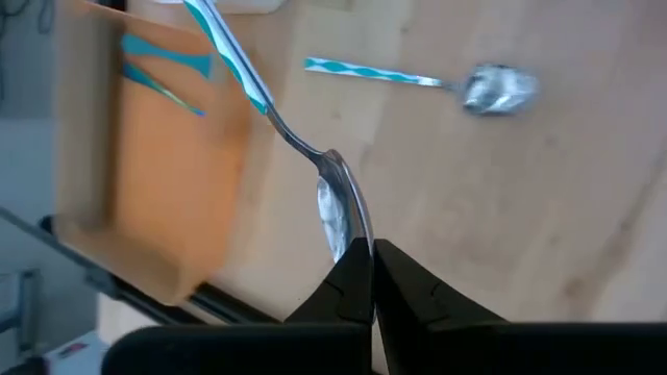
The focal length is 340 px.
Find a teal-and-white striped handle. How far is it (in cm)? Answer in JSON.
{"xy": [316, 64], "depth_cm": 28.8}
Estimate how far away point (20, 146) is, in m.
1.909
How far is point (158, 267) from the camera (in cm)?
39.4
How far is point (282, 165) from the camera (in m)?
0.325
